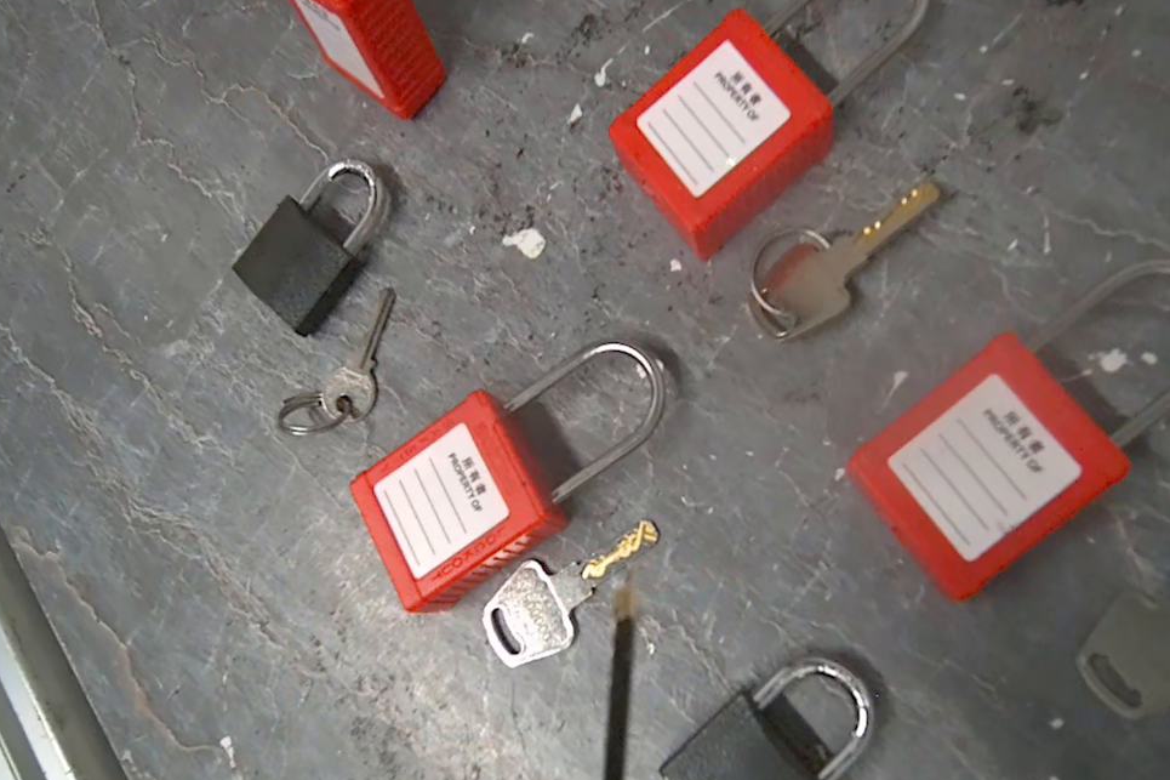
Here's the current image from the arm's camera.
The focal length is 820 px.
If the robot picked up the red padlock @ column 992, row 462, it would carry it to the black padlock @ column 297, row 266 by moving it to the left in the frame.
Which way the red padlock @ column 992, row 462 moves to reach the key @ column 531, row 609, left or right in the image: left.
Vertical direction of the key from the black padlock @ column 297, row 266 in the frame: down
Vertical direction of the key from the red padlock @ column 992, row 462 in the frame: down
